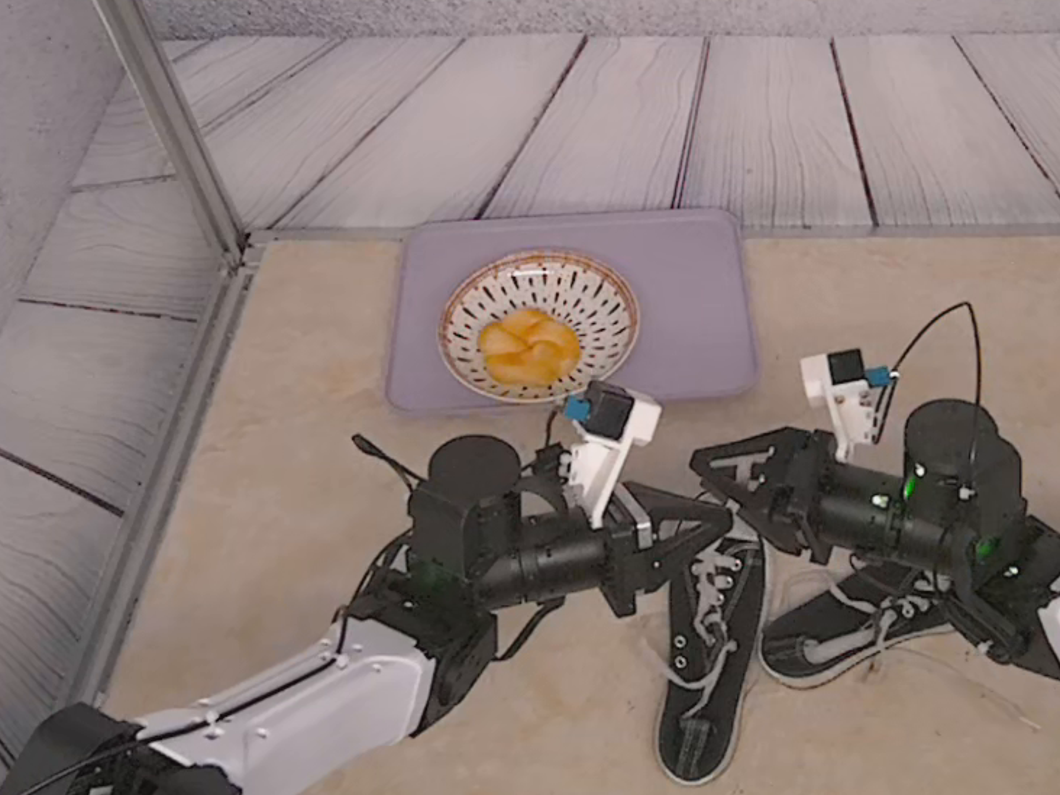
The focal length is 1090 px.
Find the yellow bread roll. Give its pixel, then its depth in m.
(523, 348), 1.082 m
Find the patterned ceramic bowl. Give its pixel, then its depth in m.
(523, 325), 1.097 m
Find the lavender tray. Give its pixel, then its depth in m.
(598, 301), 1.152 m
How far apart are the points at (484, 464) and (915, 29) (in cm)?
64.5
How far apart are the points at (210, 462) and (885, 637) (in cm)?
65.6
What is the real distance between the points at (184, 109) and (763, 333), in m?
0.641
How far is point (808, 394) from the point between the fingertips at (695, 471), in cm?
9.9
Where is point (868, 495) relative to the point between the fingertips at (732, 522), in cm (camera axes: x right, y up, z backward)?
8.8, 2.8, 5.6
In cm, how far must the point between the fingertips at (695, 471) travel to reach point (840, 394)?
11.8
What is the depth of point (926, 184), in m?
1.224
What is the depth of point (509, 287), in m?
1.158
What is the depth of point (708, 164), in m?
1.200
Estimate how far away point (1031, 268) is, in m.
1.215
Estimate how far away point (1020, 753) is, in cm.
86.7
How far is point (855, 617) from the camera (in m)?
0.910
